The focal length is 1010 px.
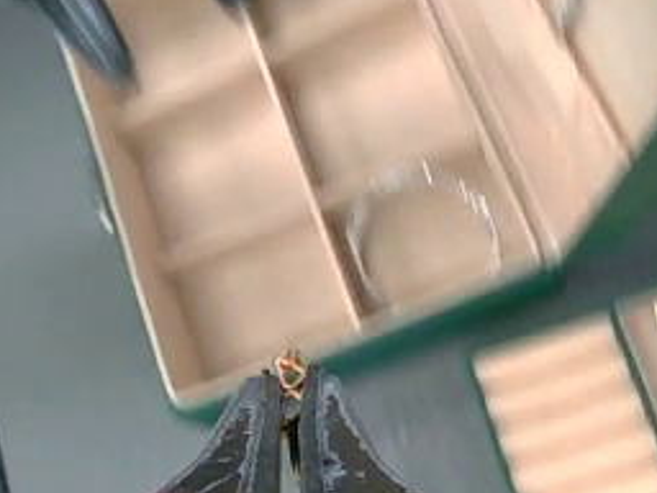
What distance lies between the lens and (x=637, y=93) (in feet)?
1.122

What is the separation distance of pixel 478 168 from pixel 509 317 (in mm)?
70

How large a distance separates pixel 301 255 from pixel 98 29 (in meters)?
0.280

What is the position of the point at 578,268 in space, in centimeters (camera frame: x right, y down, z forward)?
(11.4, 1.0, 46.0)

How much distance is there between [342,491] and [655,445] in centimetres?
34.9

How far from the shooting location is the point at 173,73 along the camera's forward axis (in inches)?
20.62

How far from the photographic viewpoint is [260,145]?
19.84 inches

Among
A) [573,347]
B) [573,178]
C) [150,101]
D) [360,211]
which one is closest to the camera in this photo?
[573,178]

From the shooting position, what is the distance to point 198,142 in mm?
511

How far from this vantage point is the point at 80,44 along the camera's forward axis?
8.51 inches

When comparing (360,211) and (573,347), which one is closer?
(573,347)

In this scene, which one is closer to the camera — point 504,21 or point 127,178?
point 504,21

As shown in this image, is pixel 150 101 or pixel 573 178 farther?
pixel 150 101

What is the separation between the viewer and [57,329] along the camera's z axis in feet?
1.666

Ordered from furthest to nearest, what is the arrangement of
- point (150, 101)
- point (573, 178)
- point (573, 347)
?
point (150, 101) > point (573, 347) > point (573, 178)

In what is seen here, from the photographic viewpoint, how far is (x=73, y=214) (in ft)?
1.718

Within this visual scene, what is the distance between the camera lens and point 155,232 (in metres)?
0.494

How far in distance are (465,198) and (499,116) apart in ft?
0.178

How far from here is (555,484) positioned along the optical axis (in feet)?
1.379

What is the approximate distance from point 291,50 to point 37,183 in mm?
154

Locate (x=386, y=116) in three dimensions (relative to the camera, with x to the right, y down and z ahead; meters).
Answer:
(0.028, -0.063, 0.494)

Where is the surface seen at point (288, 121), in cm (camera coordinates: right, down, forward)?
(-1.9, -6.0, 49.0)

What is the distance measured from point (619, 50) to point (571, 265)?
11.4cm
